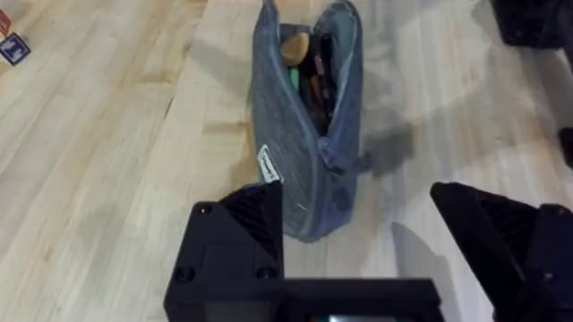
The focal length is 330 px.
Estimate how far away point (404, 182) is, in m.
0.309
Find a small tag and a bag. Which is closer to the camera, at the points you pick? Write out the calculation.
Small tag: pixel (269, 166), depth ≈ 26.3 cm
Bag: pixel (305, 159), depth ≈ 22.7 cm
Depths: 22.7 < 26.3
Closer: bag
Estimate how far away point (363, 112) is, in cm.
35.0
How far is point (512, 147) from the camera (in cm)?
32.6
